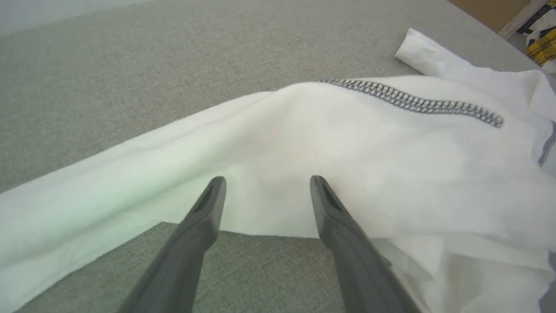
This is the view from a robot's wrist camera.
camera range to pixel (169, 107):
17 centimeters
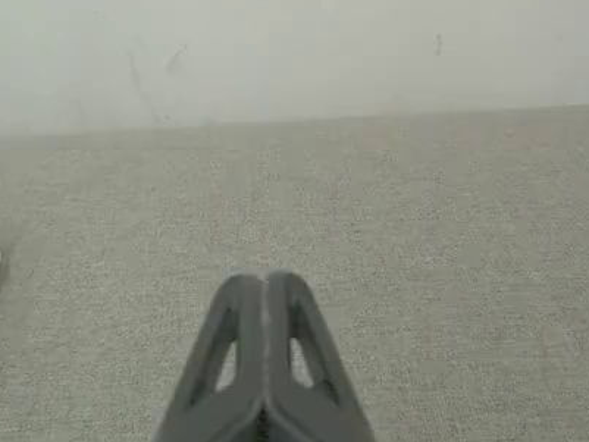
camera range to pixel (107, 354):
31 centimeters
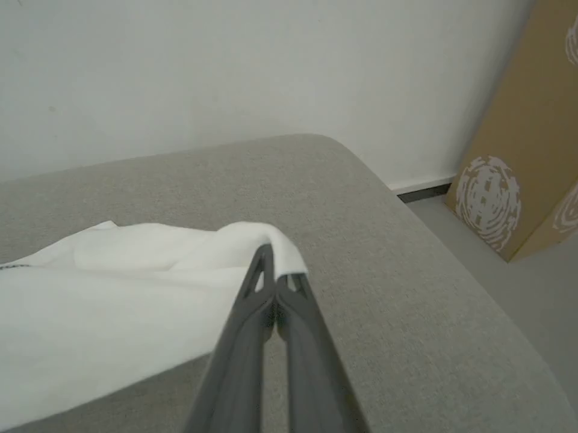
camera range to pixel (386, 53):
60 centimeters
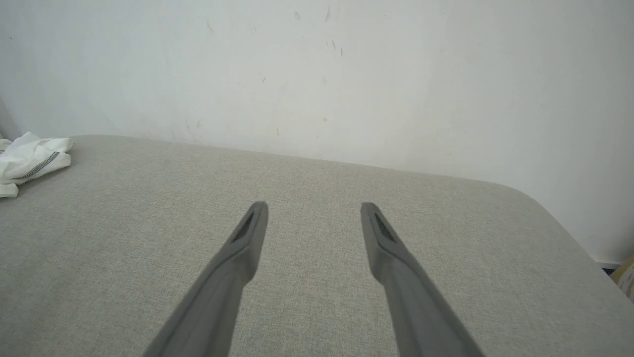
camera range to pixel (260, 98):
62 centimeters
